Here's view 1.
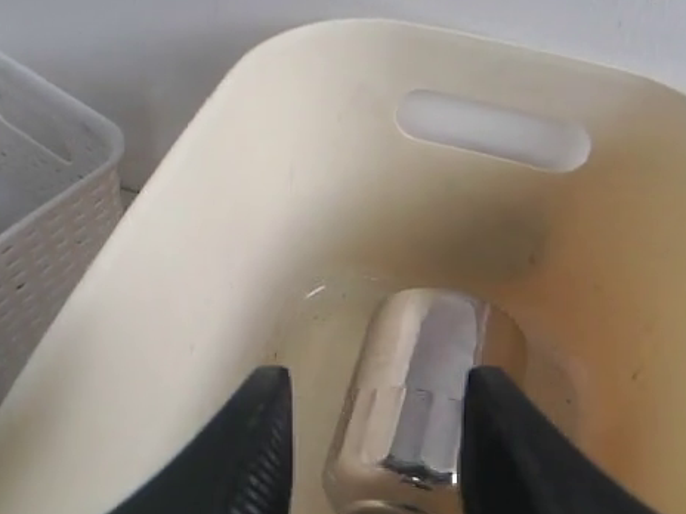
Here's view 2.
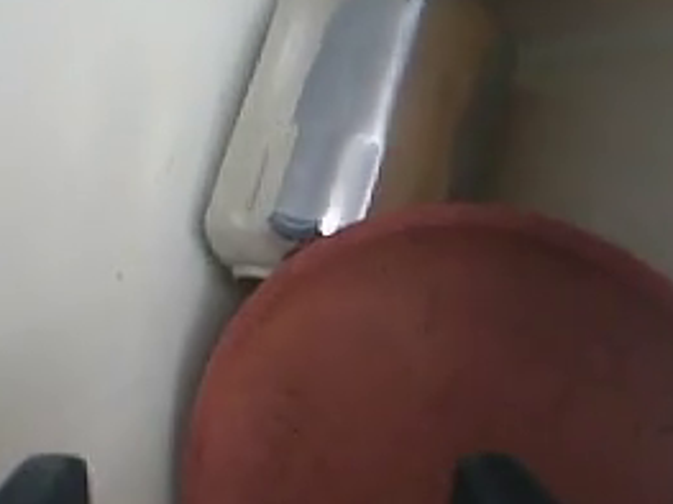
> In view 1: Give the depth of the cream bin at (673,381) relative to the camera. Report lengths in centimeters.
25.0
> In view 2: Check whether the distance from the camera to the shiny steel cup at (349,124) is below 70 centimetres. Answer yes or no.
Yes.
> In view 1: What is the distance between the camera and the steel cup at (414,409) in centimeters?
25.4
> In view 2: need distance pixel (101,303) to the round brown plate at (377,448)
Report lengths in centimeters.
7.6
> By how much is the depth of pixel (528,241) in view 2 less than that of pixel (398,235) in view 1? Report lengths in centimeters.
7.1
